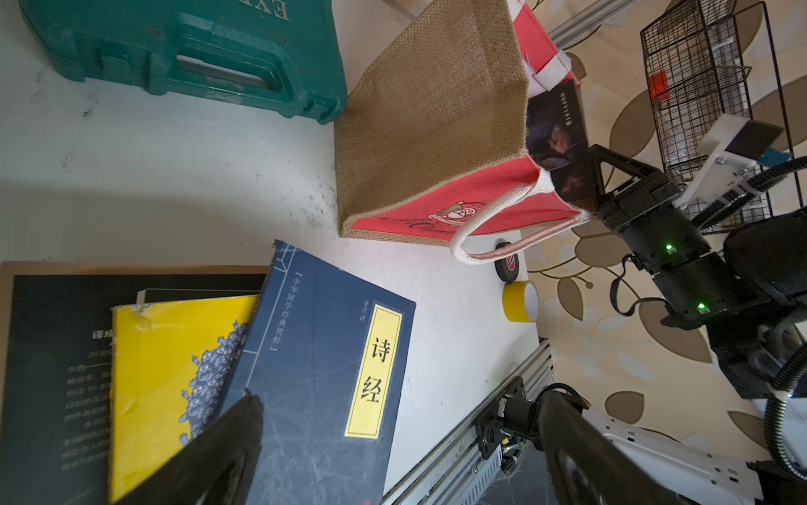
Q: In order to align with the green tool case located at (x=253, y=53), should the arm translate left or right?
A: left
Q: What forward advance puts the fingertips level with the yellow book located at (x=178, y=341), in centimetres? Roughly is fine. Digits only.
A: 5
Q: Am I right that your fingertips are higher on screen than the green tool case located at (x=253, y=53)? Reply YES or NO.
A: NO
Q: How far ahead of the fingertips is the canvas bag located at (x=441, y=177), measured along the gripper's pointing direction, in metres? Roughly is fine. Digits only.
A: 0.21
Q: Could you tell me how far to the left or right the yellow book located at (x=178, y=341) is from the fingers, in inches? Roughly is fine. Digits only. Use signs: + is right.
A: -5
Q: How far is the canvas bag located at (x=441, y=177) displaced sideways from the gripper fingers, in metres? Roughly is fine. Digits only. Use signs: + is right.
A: 0.04
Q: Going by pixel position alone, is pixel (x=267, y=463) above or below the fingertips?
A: below
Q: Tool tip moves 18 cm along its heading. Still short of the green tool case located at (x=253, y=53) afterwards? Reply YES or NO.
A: YES
